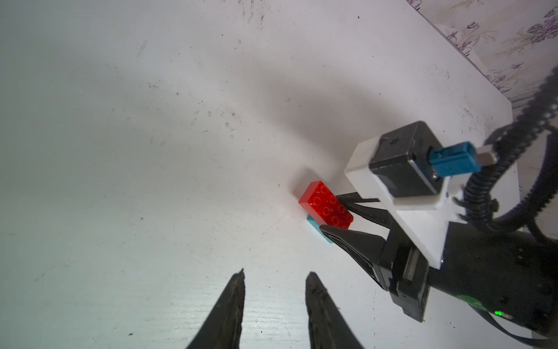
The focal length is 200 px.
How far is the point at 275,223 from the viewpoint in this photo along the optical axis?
24.0cm

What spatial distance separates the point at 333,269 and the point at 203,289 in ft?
0.545

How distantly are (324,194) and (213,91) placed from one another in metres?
0.174

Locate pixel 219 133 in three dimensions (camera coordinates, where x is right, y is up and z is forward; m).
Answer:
(-0.066, 0.042, 0.226)

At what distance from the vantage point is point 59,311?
156 mm

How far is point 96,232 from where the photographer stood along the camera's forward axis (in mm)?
171

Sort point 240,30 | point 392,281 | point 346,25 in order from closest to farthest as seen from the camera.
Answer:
point 392,281 < point 240,30 < point 346,25

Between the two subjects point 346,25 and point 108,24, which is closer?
point 108,24

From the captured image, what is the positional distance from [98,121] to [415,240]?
284 millimetres

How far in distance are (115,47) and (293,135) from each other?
21.0 cm

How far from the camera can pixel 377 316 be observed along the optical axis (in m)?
0.286

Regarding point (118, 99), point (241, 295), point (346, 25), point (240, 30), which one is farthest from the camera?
point (346, 25)

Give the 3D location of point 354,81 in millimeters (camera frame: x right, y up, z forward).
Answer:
(132, 143, 331)

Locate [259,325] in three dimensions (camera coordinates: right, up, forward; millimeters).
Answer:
(-19, -159, 217)

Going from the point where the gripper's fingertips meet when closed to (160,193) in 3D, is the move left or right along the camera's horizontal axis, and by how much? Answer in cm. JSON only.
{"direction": "left", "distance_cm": 11.5}

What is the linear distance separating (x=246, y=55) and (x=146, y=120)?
14.3 centimetres

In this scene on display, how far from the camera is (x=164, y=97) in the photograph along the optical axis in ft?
0.680

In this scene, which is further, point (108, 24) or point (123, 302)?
point (108, 24)

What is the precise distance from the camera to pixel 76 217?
0.167 metres

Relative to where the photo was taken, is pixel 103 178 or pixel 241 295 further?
pixel 103 178

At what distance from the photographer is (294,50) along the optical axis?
0.288 meters

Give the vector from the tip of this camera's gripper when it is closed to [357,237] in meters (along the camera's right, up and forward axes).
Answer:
(0.082, -0.011, 0.100)

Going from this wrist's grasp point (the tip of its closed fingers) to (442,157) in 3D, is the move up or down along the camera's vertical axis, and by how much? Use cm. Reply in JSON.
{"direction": "up", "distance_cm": 5.9}

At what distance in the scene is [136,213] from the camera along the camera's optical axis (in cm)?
18.5

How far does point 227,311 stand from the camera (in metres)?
0.069

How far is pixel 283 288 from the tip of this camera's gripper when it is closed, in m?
0.160

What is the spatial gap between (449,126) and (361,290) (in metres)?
0.408
